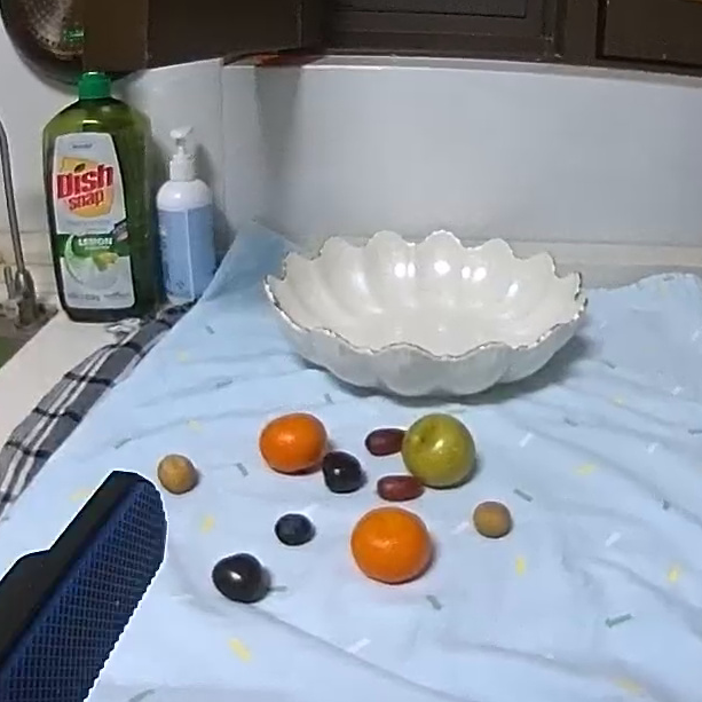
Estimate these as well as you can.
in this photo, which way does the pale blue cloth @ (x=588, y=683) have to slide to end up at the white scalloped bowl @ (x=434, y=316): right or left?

left

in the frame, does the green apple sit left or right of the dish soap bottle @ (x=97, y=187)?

right

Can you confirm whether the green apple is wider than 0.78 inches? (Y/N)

Y

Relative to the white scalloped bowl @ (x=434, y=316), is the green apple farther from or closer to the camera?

closer

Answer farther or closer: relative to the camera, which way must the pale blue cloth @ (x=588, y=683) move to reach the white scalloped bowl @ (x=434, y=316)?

farther

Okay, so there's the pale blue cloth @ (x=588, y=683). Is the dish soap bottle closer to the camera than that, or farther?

farther

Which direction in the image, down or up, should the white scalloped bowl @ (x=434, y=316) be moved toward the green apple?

down

